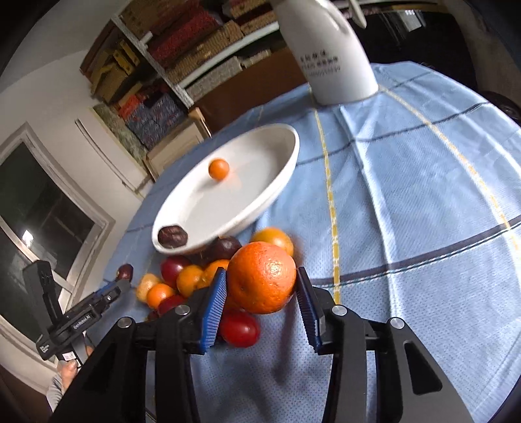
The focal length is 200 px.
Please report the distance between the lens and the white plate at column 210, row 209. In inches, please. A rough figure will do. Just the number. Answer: 12
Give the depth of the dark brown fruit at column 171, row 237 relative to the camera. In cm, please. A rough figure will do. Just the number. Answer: 23
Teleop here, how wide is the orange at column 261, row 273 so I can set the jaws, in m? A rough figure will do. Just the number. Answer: 0.04
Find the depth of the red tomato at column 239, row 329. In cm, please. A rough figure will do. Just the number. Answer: 13
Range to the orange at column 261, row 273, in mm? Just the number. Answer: 106
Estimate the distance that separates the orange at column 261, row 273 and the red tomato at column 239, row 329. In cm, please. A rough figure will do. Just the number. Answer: 5
